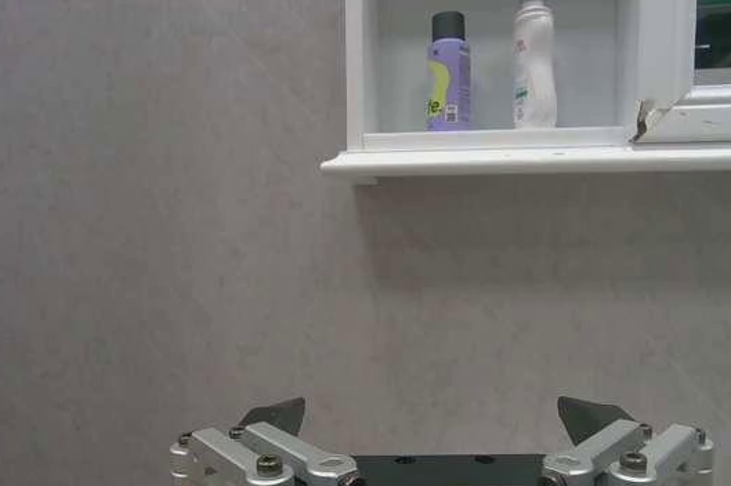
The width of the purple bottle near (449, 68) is 4.2 centimetres.
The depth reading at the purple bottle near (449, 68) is 53.9 centimetres.
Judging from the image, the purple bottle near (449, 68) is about 11.9 centimetres long.
